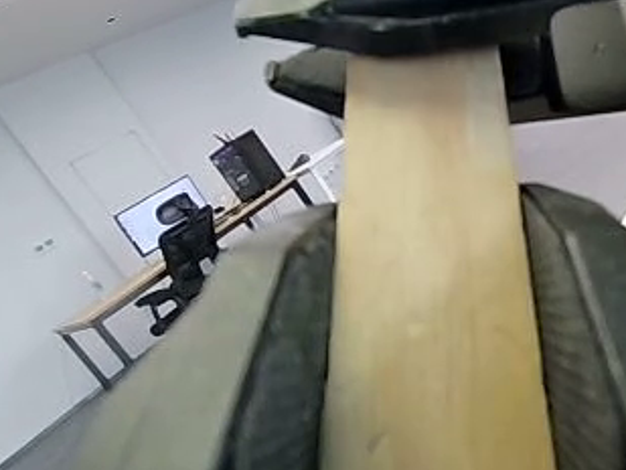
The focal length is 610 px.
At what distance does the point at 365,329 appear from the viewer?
0.257ft

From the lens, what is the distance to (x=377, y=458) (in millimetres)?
72

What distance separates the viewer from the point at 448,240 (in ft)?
0.27

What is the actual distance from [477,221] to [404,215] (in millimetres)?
10

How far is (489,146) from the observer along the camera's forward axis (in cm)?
8.5

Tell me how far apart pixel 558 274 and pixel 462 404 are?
0.02 m

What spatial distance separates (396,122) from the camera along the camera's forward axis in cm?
8.9

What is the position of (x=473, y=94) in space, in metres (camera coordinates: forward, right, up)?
(0.087, 0.024, 0.021)

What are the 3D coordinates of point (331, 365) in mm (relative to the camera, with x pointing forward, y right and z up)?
(77, 2, -16)

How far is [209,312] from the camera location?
6.9cm

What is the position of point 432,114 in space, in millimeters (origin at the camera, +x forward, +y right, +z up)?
(88, 18, 18)

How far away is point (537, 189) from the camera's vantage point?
0.08 meters

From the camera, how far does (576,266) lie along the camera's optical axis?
0.07m

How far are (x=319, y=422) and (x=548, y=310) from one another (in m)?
0.03

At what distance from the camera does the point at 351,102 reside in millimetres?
91
